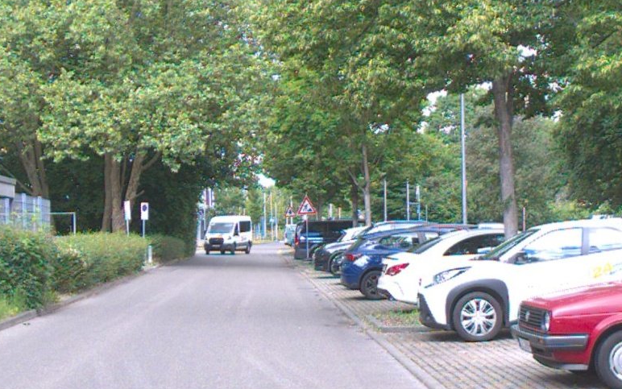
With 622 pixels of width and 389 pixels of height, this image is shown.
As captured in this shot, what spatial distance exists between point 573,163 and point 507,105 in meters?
24.2

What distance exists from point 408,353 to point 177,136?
37.6 meters

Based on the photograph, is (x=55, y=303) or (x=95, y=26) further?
(x=95, y=26)

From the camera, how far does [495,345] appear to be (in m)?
16.8

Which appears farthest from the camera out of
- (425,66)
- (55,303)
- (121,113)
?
(121,113)

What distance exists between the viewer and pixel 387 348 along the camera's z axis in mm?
17293

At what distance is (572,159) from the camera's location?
146 feet

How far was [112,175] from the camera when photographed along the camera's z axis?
60.3 meters

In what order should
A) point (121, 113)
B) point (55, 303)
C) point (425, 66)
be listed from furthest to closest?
point (121, 113) → point (55, 303) → point (425, 66)

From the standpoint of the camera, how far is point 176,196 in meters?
68.0

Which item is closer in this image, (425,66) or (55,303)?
(425,66)

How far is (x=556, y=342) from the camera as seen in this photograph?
12.0 meters

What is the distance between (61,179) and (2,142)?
666 cm

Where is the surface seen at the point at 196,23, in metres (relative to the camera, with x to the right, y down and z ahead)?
(-5.13, -7.30, 58.28)

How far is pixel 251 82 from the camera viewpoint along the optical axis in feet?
176

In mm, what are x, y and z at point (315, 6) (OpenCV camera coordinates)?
(70, -2939, 21488)

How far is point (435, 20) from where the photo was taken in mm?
18715

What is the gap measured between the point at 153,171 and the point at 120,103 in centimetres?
1207

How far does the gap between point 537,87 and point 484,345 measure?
23.7ft

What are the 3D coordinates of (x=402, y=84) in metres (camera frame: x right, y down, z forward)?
(1.53, -1.77, 21.94)

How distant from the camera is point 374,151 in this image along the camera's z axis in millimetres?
51473

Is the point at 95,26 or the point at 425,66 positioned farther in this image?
the point at 95,26

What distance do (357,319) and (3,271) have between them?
629cm
